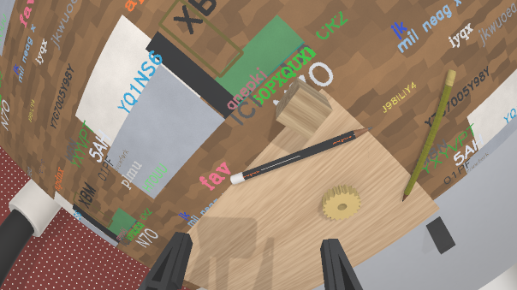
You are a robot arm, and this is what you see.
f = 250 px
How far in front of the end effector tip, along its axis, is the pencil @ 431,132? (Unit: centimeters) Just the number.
10.7
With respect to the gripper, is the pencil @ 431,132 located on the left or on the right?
right
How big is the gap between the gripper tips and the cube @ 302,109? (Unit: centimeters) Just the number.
9.3
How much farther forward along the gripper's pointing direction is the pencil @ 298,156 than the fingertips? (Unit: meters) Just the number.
0.104
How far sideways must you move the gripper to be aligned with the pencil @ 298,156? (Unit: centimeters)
right 2.6
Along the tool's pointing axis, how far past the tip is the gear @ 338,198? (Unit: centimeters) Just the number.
9.8
